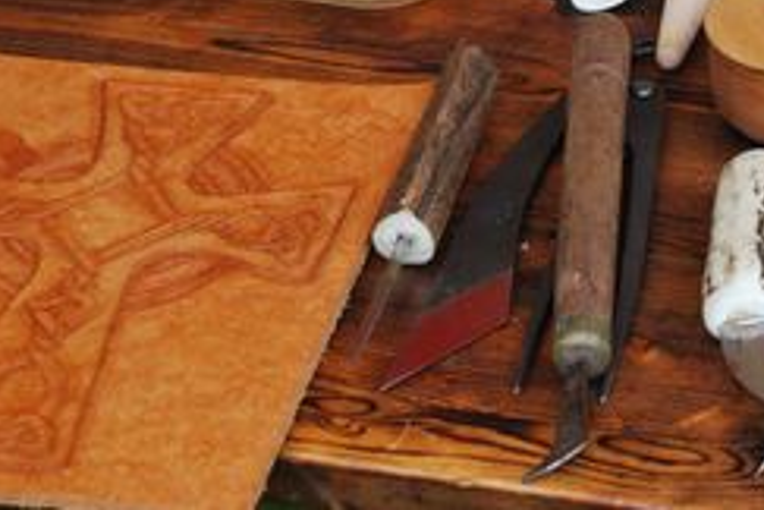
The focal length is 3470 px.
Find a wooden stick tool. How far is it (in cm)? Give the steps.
Position in the image: (432, 174)
Edges: (359, 351), (479, 48)
Size in the image = √((479 − 359)² + (351 − 48)²) = 326 px
Actual size ≈ 12.3 cm
Distance from the camera = focal length × actual size / size in the image = 3470 × 12.3 / 326 = 130.9 cm
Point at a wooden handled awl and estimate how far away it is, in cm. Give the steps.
Position in the image: (589, 228)
Edges: (561, 467), (605, 14)
Size in the image = √((605 − 561)² + (467 − 14)²) = 455 px
Actual size ≈ 16.7 cm
Distance from the camera = focal length × actual size / size in the image = 3470 × 16.7 / 455 = 127.4 cm
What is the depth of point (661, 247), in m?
1.29
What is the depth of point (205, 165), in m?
1.33
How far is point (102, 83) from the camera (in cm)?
138.4
